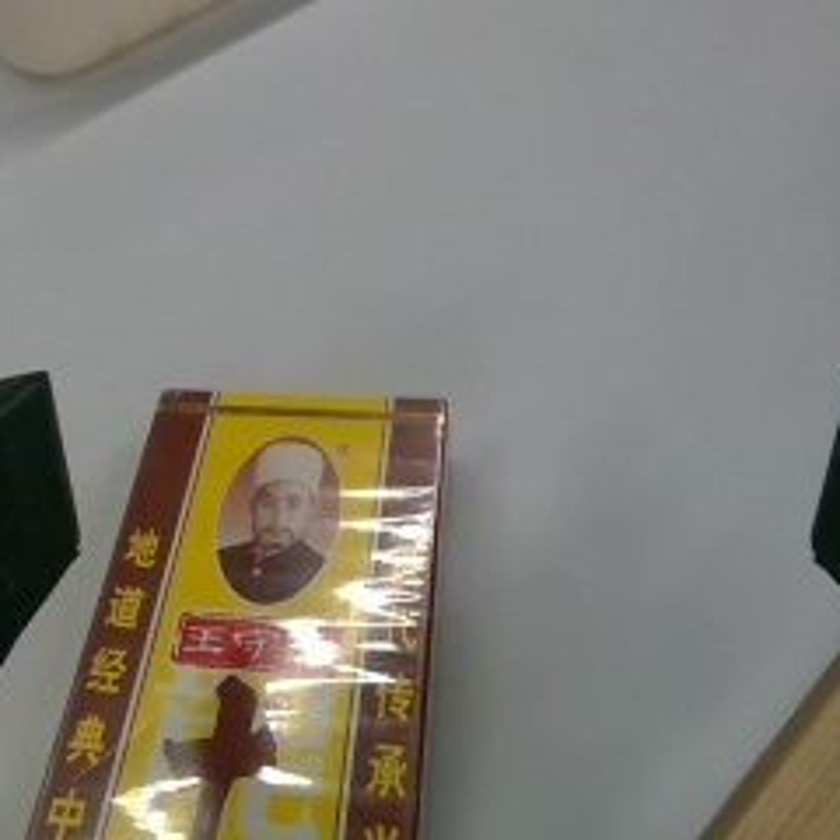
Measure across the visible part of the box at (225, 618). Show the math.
True size ≈ 5.6 cm
Opposite edges: (96, 610), (428, 631)
Size in pixels = √((428 − 96)² + (631 − 610)²) = 333 px
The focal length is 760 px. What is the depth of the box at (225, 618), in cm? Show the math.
Distance from the camera = focal length × true size / size in pixels = 760 × 5.6 / 333 = 12.8 cm
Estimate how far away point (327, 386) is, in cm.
18.3
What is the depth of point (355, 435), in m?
0.145
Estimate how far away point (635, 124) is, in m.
0.227
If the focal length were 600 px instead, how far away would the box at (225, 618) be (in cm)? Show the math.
Distance from the camera = focal length × true size / size in pixels = 600 × 5.6 / 333 = 10.1 cm
